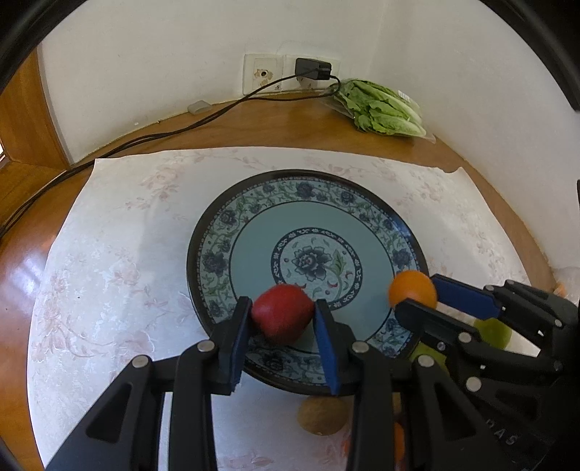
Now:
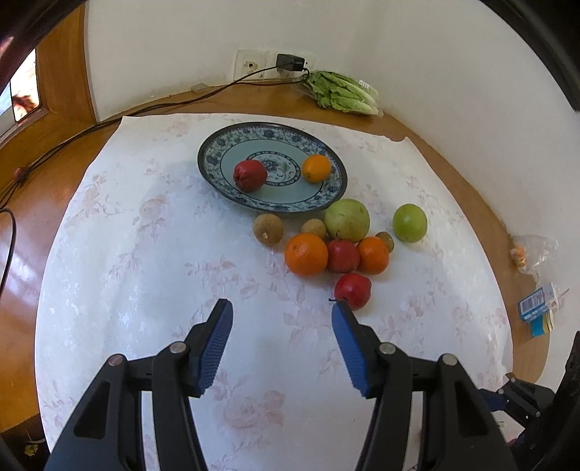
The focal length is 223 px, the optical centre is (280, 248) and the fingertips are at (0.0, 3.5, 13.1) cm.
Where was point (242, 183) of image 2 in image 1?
[274, 339]
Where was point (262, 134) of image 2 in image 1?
[295, 191]
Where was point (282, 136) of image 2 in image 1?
[325, 193]
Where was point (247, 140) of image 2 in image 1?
[271, 206]
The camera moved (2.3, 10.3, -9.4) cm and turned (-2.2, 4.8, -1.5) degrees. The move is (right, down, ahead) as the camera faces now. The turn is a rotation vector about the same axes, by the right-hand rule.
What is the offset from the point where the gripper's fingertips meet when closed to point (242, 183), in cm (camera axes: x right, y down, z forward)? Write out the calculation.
Same point in image 1: (274, 339)
Lens distortion: small
With the camera's turn undone = (274, 339) rotated by (2.2, -4.8, 1.5) degrees = (253, 329)
Parallax in y = 329 - 183 = 146 px
Pixels from centre = 329 - 248 = 81 px
Depth = (focal length * move down - pixels from centre * move ahead) / parallax = (223 * 10.3 - 81 * (-9.4)) / 146 = (2296.9 - (-761.4)) / 146 = 3058.3 / 146 = 20.9 cm
Right of the camera ≈ -3.7 cm
Down from the camera ≈ -6.3 cm
Offset = (right, down, depth) - fingertips = (-3.7, -6.3, 20.9) - (0.0, 3.5, 13.1) = (-3.7, -9.8, 7.8) cm
Between the fingers? no
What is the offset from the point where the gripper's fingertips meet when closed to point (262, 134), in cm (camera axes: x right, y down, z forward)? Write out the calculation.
Same point in image 1: (295, 191)
Lens distortion: too large to triangulate
Depth by eye ≈ 28.2 cm
Right of the camera ≈ -2.4 cm
Down from the camera ≈ -16.0 cm
Offset = (right, down, depth) - fingertips = (-2.4, -16.0, 28.2) - (0.0, 3.5, 13.1) = (-2.4, -19.5, 15.1) cm
Between the fingers? no
